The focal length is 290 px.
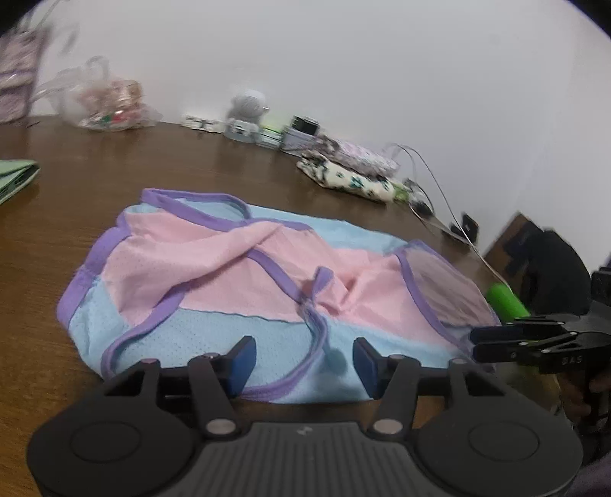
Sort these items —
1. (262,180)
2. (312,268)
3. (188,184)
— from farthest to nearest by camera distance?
1. (262,180)
2. (188,184)
3. (312,268)

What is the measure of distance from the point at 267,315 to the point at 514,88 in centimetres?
131.1

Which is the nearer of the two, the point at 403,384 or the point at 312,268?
the point at 403,384

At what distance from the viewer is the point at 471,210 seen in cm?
107.8

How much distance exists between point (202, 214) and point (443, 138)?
3.037 feet

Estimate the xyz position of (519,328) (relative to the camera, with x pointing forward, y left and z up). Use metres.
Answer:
(0.224, -0.217, -0.053)

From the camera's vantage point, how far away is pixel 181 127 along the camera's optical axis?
55.4 centimetres

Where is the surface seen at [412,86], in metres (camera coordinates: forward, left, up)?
(0.679, -0.325, 0.580)

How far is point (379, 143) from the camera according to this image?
78.0cm

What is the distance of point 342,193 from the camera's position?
0.537 m

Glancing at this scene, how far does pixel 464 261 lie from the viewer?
0.527m

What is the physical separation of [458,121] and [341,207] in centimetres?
73.0

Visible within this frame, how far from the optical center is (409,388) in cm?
7.9

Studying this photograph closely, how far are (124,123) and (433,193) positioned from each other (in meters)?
0.997

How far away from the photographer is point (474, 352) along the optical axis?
0.718 feet

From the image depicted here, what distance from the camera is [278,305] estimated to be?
204 mm

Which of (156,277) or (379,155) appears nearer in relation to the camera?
(156,277)

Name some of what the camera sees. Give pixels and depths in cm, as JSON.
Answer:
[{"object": "white figurine", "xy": [246, 114], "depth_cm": 57.7}, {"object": "brown wooden table", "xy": [95, 184], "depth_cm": 24.2}, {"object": "plastic bag", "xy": [106, 103], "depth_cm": 36.5}]
